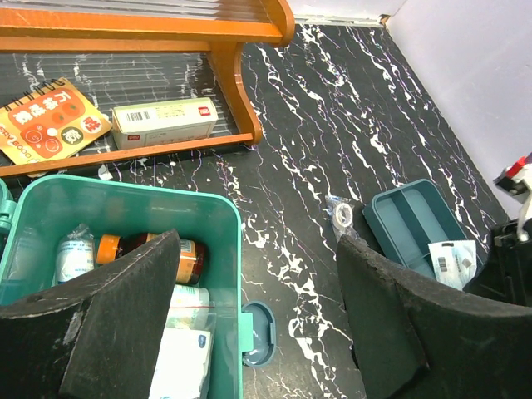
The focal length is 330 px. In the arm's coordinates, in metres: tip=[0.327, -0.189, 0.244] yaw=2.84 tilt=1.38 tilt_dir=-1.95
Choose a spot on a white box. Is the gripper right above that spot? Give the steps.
White box: pixel (162, 123)
Spot straight below the gripper: (185, 305)
Offset right in the image ≈ -0.048 m
Offset up in the image ≈ 0.190 m
Image right, in the arm's axes = (cos(yaw), sin(yaw)) = (cos(2.84), sin(2.84)) = (-0.955, 0.297)
Image up, in the arm's axes = (-sin(yaw), cos(yaw)) = (-0.297, -0.955)
Move = offset right * image right + offset up * image up = -0.048 * (-0.955, 0.297) + 0.190 * (-0.297, -0.955) = (-0.011, -0.196) m
Goal = tip + move = (0.327, -0.189) + (-0.011, -0.196) = (0.316, -0.385) m
Length of the move = sqrt((-0.011)^2 + (-0.196)^2) = 0.196 m
Lined up (within 0.02 m)? 0.196 >= 0.02, so no
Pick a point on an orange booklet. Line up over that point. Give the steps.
Orange booklet: pixel (49, 115)
Spot straight below the gripper: (185, 305)
Offset right in the image ≈ -0.165 m
Offset up in the image ≈ 0.195 m
Image right, in the arm's axes = (cos(yaw), sin(yaw)) = (cos(2.84), sin(2.84)) = (-0.955, 0.297)
Image up, in the arm's axes = (-sin(yaw), cos(yaw)) = (-0.297, -0.955)
Move = offset right * image right + offset up * image up = -0.165 * (-0.955, 0.297) + 0.195 * (-0.297, -0.955) = (0.100, -0.235) m
Goal = tip + move = (0.327, -0.189) + (0.100, -0.235) = (0.427, -0.424) m
Length of the move = sqrt(0.100^2 + (-0.235)^2) = 0.255 m
Lined up to begin with (within 0.02 m)? 0.255 >= 0.02, so no
